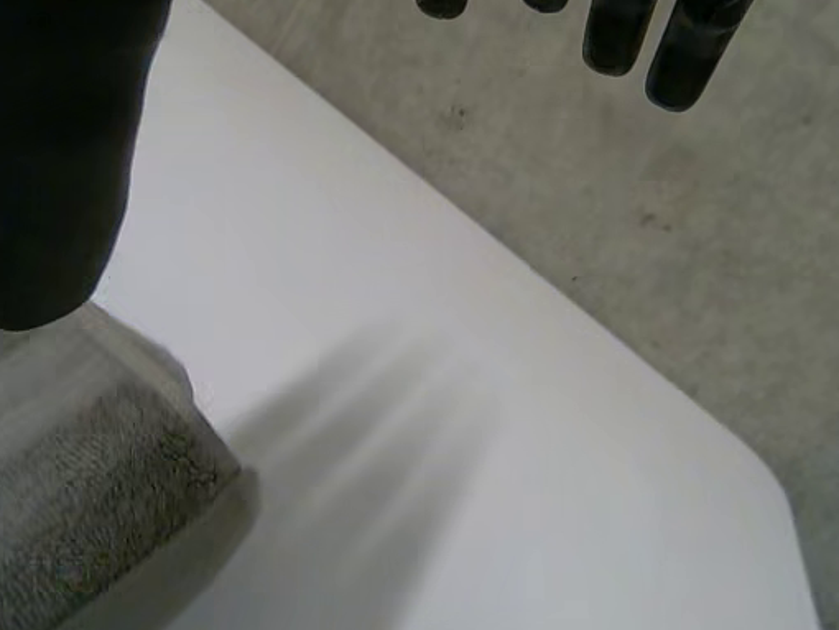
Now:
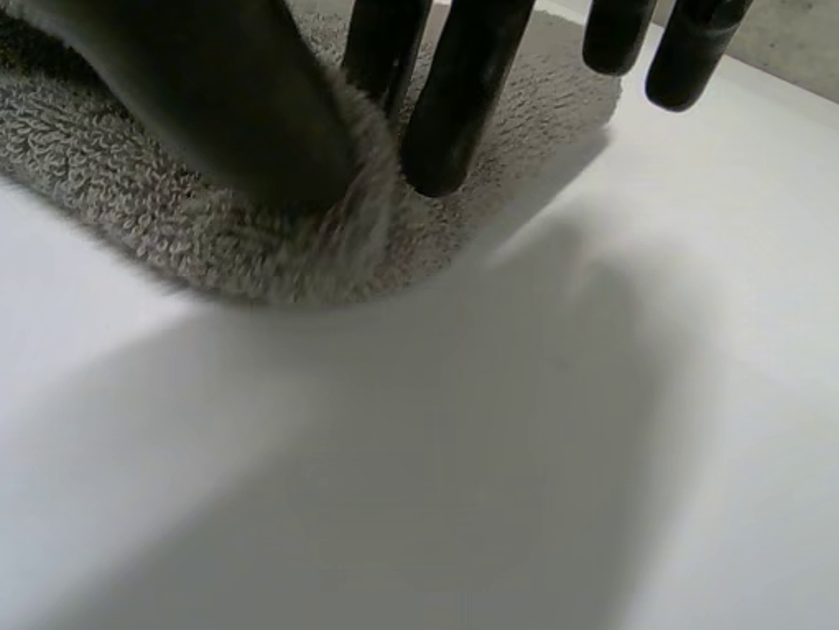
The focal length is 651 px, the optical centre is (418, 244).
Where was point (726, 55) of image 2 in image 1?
[391, 152]
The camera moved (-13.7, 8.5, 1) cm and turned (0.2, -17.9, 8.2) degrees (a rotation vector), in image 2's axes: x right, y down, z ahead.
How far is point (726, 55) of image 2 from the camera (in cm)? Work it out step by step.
Same point in image 1: (391, 152)
Lens distortion: small
Corrected for the turn = (391, 152) rotated by (-0.2, 17.9, -8.2) degrees = (585, 141)
Parallax in x = 585 − 726 = -141 px
Pixels from centre = 585 − 418 = 167 px
Depth = (focal length × move right − pixels from centre × move ahead) / parallax = (651 × (-13.7) − 167 × 1) / (-141) = (-8918.7 − 167) / (-141) = -9085.7 / (-141) = 64.4 cm
